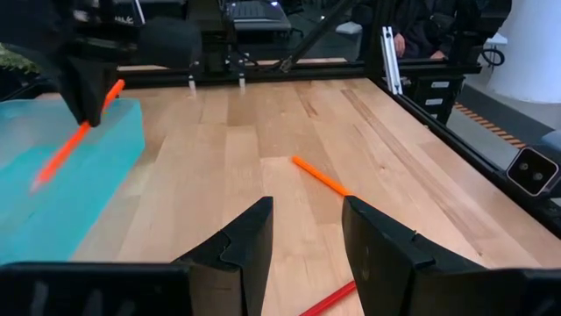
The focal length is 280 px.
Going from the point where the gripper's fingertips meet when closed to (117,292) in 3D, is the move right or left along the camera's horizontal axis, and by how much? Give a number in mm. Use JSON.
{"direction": "left", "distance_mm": 31}

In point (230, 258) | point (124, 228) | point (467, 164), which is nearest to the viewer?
point (230, 258)

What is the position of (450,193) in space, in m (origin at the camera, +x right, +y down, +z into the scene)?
(0.194, 0.038, 0.328)

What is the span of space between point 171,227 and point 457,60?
73.7 cm

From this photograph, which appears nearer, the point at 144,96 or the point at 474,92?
the point at 144,96

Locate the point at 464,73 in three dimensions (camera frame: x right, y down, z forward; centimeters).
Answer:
(44.1, -21.3, 68.5)

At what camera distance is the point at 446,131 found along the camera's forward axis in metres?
0.447

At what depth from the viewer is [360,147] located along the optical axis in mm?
413

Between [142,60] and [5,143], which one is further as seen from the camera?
[5,143]

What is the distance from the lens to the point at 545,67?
2.268 metres

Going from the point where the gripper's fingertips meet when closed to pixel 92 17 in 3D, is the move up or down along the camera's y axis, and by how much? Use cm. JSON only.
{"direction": "up", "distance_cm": 12.0}

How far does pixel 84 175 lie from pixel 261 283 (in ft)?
0.844

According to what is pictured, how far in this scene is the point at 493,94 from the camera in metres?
2.585

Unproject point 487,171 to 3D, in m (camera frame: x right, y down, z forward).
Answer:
(0.262, 0.014, 0.360)

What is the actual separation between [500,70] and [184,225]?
322.1 cm

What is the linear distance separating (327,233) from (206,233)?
11.9 cm

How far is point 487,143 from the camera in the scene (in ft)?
6.722

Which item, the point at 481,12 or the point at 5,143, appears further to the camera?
the point at 481,12

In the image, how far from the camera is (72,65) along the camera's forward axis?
0.232 metres

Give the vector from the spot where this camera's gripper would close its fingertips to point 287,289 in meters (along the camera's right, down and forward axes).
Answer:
(-0.006, 0.085, 0.120)

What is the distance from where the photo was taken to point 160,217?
295mm

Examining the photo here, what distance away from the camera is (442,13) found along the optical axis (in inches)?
55.54

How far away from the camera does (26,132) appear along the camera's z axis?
1.295ft

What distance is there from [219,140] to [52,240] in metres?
0.238

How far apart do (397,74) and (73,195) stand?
58.7cm

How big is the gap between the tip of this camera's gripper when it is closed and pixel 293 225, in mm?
184

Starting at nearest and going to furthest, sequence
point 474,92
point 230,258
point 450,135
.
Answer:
point 230,258 < point 450,135 < point 474,92
